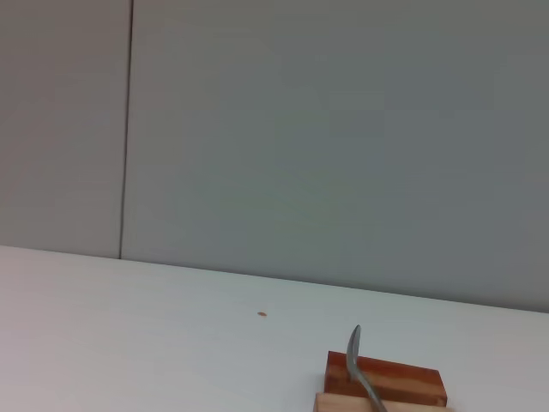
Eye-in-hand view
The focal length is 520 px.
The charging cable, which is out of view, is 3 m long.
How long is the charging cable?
The charging cable is 3 m long.

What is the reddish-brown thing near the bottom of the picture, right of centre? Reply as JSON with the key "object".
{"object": "wooden block"}

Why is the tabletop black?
The tabletop isn't black; it's white.

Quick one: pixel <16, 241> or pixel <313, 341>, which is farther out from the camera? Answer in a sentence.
When pixel <313, 341> and pixel <16, 241> are compared by camera distance, the farther is pixel <16, 241>.

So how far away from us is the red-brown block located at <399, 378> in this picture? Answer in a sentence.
The red-brown block located at <399, 378> sits 26.1 centimeters from the camera.

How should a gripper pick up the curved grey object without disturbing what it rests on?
Grip it gently near its raised end and lift it slowly straight up, so the pieces beneath it don't shift.

